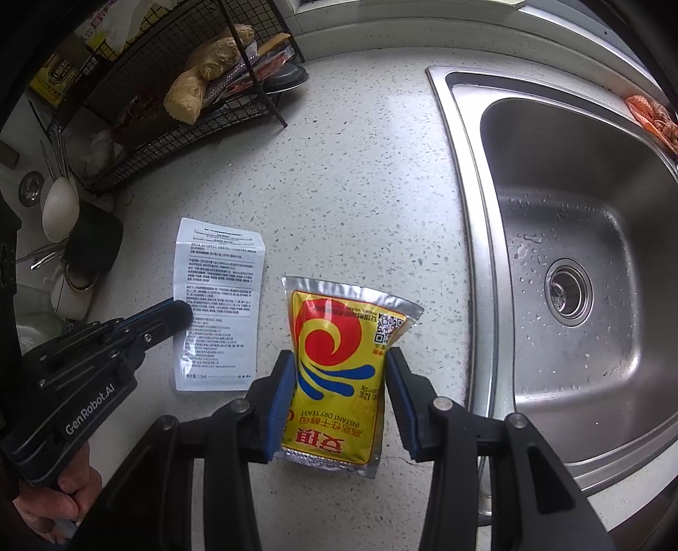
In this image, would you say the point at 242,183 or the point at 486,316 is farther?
the point at 242,183

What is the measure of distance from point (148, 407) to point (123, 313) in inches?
4.54

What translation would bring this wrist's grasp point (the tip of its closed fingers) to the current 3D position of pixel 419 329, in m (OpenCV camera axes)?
(0.044, -0.014, 0.012)

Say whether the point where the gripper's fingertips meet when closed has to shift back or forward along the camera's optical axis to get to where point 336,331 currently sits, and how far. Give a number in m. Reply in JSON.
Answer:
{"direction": "back", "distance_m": 0.028}

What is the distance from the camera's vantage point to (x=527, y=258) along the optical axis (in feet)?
0.909

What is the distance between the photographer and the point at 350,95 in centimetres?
19.6

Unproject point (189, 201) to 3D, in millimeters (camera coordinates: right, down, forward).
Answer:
(-155, -90, 221)

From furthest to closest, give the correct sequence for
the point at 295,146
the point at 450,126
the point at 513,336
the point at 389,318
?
the point at 295,146, the point at 450,126, the point at 513,336, the point at 389,318

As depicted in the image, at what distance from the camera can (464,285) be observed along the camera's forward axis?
13.9 centimetres

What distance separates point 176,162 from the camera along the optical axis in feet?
0.823

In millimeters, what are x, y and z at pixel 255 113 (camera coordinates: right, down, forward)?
(-79, -162, 188)

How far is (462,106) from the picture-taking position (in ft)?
0.530

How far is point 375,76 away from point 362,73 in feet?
0.056

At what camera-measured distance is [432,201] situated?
0.507ft

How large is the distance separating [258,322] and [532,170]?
0.348 meters

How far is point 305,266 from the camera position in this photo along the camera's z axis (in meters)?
0.168

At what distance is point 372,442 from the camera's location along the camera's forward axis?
9.6cm

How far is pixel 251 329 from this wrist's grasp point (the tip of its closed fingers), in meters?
0.073

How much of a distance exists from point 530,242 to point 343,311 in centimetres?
31.9

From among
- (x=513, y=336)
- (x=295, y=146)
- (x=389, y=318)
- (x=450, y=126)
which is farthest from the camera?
(x=295, y=146)

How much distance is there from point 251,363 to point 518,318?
1.011ft

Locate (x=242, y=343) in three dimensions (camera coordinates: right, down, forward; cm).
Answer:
(-6.7, 3.7, 16.4)

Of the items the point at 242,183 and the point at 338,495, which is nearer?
the point at 338,495

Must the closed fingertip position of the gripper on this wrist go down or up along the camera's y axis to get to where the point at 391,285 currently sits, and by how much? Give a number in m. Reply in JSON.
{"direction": "up", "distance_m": 0.039}

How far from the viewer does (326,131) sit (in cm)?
19.1

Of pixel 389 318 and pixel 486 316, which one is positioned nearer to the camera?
pixel 389 318
